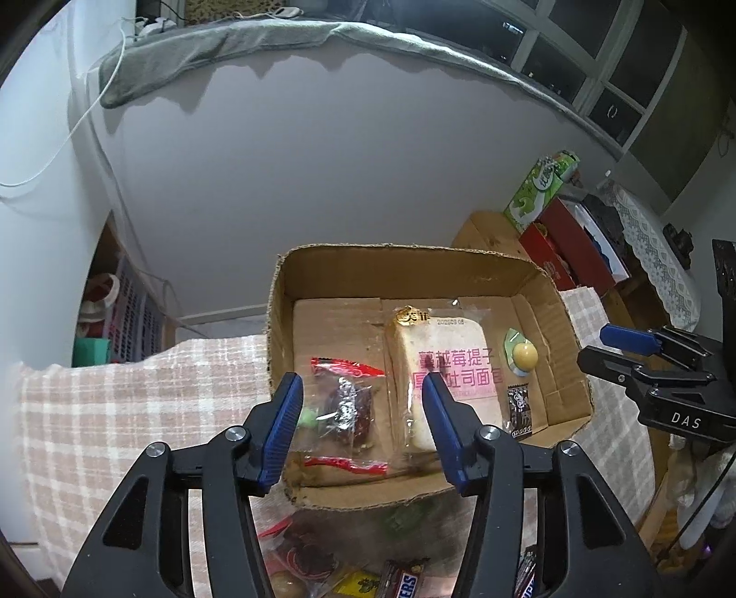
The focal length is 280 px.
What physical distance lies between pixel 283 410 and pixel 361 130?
55.2 cm

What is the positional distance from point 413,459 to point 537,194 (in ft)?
2.768

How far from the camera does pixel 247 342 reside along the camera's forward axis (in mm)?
223

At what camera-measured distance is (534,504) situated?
0.611 ft

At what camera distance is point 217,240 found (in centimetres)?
62.2

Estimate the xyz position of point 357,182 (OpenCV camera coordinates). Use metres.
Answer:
(-0.012, -0.283, 0.606)

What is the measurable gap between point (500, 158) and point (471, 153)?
106mm

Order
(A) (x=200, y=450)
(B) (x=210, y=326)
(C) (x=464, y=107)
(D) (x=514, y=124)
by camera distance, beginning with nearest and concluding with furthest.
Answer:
(A) (x=200, y=450) < (C) (x=464, y=107) < (D) (x=514, y=124) < (B) (x=210, y=326)

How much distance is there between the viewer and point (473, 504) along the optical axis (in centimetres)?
18.4

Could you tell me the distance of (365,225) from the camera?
74.2 cm

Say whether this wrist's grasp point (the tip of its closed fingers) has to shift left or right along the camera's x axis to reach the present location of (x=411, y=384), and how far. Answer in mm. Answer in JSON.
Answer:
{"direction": "right", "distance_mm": 34}

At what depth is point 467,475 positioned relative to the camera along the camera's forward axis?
0.204ft

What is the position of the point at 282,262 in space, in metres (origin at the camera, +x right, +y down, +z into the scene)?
(-0.055, -0.029, 0.187)

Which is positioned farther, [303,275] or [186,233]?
[186,233]

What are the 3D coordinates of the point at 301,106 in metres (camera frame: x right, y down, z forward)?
(-0.109, -0.359, 0.407)

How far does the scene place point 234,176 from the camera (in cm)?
49.2

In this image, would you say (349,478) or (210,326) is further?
(210,326)

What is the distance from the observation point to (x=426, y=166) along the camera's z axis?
607 mm

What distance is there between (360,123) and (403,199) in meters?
0.261

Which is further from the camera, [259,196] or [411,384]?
[259,196]

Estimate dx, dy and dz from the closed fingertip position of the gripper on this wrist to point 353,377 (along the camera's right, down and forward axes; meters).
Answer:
(-0.006, 0.015, 0.063)

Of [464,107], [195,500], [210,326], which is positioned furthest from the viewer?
[210,326]

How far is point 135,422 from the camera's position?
158 millimetres

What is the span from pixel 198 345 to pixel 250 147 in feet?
1.375

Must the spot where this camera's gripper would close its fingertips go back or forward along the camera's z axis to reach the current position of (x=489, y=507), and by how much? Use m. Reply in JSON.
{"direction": "back", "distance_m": 0.083}

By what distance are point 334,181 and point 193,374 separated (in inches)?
20.43

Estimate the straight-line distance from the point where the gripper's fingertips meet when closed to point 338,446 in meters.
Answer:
0.072
